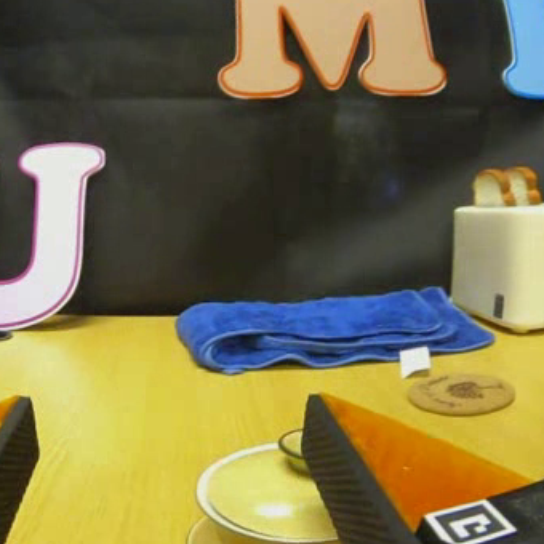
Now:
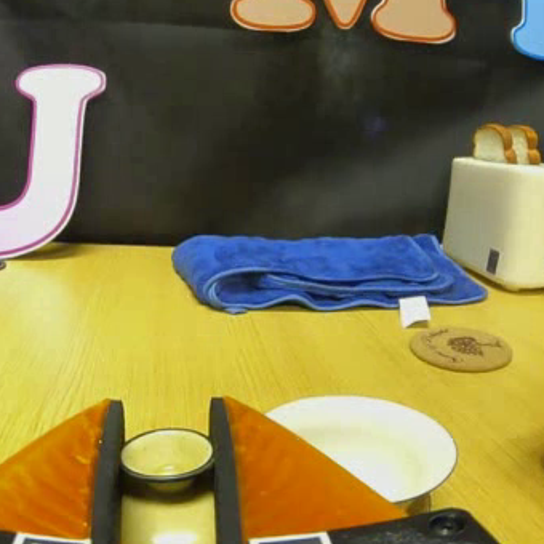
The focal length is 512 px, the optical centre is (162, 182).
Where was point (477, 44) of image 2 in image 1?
[469, 90]
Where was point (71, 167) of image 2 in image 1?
[74, 241]
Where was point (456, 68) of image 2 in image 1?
[450, 116]
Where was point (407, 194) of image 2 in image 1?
[409, 250]
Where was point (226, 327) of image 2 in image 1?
[223, 387]
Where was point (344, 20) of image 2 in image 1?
[332, 80]
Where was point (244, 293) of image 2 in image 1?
[241, 355]
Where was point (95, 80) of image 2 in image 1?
[94, 157]
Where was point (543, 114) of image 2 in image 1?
[542, 153]
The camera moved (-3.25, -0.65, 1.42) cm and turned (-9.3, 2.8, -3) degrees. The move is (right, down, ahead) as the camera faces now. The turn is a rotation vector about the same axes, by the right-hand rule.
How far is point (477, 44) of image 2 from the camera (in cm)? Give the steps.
In image 1: (469, 90)
Lens distortion: too large to triangulate
Depth ≈ 65.7 cm
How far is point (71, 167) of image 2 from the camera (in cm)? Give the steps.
In image 1: (74, 241)
Lens distortion: too large to triangulate
Depth ≈ 65.8 cm
